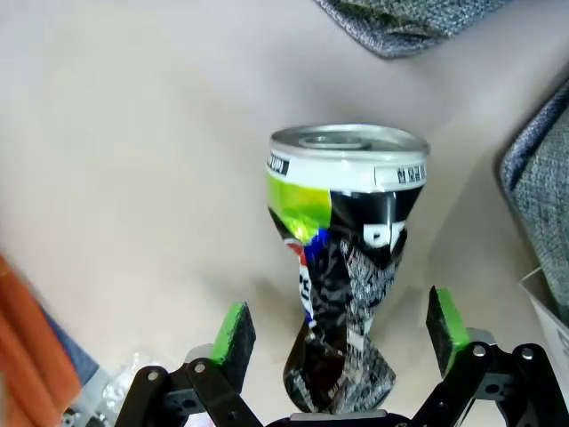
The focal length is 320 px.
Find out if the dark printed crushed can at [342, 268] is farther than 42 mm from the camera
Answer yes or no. Yes.
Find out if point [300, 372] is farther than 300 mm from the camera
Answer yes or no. No.
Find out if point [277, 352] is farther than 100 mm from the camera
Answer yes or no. Yes.
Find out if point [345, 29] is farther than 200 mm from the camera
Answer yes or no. No.
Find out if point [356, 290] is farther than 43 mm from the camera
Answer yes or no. Yes.
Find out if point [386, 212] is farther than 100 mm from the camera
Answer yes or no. No.
